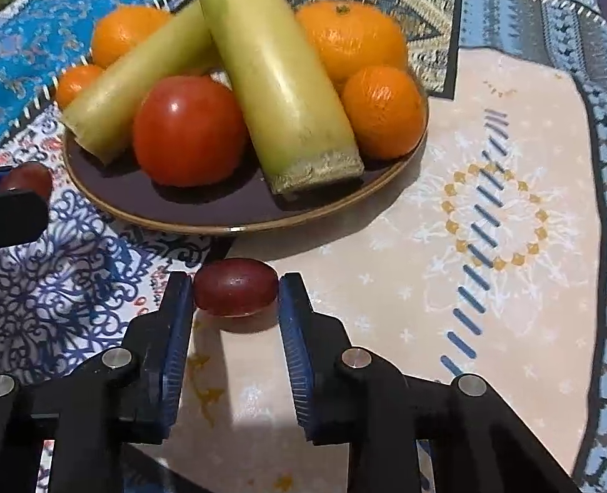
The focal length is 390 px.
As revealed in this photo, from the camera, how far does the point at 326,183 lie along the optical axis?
0.131 metres

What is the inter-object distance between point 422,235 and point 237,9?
118 mm

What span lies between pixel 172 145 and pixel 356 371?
103mm

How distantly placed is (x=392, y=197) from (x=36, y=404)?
0.484 feet

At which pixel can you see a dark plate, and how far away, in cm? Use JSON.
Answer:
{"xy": [404, 159], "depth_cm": 15.0}

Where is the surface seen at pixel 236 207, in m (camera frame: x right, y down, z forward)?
(-0.026, -0.015, 0.146)

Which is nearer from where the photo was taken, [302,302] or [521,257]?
[302,302]

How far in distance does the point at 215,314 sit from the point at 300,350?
0.151 feet

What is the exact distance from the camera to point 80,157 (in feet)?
0.524

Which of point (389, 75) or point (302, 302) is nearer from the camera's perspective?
point (302, 302)

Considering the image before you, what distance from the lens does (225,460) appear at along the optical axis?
0.114 m

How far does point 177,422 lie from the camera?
11.9cm

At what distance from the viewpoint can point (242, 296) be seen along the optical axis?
12.1cm

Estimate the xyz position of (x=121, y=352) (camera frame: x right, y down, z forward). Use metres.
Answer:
(-0.038, 0.024, 0.074)

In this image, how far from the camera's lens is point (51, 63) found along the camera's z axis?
242 millimetres

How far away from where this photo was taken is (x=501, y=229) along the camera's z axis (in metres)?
0.156

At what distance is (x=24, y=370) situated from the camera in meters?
0.124

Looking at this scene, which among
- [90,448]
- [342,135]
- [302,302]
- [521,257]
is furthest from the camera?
[521,257]
